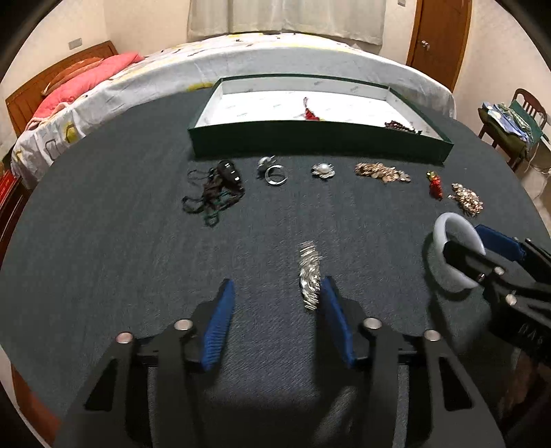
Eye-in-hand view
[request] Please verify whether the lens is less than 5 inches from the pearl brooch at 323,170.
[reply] No.
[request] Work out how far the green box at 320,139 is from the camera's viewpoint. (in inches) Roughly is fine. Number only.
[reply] 8
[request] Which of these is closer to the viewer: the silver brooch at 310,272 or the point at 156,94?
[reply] silver brooch at 310,272
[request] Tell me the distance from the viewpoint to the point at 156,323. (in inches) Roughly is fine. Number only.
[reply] 4
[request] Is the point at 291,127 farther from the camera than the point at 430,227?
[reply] Yes.
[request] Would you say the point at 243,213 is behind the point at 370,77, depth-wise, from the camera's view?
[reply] No.
